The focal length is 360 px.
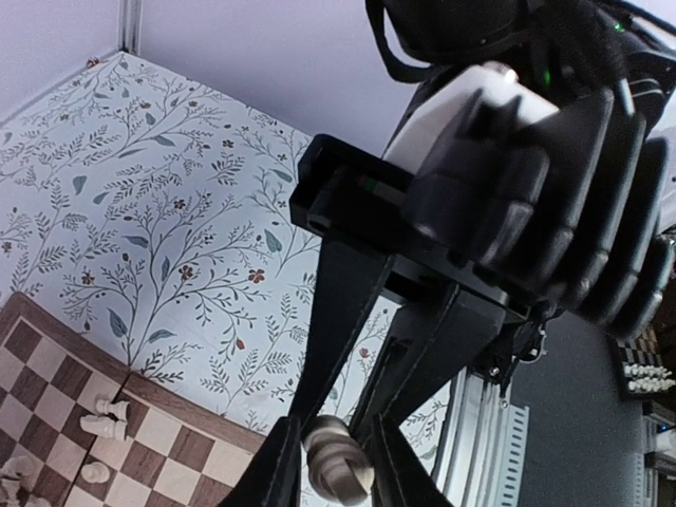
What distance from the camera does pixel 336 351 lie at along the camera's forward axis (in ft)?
0.355

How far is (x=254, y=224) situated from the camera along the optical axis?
16.34 inches

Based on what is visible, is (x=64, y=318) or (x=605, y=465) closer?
(x=64, y=318)

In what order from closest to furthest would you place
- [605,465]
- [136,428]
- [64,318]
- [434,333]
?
1. [434,333]
2. [136,428]
3. [64,318]
4. [605,465]

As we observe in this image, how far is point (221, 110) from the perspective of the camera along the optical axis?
1.662 feet

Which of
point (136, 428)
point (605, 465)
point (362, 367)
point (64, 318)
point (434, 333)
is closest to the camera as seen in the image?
point (434, 333)

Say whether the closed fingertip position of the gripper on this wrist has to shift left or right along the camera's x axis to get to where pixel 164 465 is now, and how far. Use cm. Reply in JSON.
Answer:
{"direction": "left", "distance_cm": 13.4}

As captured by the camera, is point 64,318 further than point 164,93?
No

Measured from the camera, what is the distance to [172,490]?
21.6 cm

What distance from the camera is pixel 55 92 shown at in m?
0.409

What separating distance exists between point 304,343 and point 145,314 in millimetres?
162

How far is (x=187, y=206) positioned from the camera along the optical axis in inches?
15.52

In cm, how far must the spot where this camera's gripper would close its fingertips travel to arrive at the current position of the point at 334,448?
0.9

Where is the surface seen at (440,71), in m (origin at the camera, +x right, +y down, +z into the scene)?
(0.044, -0.073, 0.133)

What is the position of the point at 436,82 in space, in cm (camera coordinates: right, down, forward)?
(4.3, -7.0, 13.8)

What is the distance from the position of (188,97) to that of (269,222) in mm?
265

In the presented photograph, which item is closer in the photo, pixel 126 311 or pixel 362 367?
pixel 126 311

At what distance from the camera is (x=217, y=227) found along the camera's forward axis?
394 mm

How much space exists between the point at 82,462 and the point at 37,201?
0.292 metres

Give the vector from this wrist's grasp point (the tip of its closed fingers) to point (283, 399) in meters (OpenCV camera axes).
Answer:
(-0.049, 0.090, 0.223)

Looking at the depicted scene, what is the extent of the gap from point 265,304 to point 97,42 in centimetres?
57.1

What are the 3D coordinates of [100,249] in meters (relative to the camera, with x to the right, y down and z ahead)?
(-0.247, 0.001, 0.325)

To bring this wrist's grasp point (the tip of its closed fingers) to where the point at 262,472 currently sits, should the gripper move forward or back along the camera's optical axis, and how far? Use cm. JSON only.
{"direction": "back", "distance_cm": 2.9}

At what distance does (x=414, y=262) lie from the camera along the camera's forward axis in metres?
0.105

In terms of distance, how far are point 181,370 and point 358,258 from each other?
0.865 ft

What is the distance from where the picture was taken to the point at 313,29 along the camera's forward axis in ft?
1.529

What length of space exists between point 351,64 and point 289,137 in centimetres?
14.5
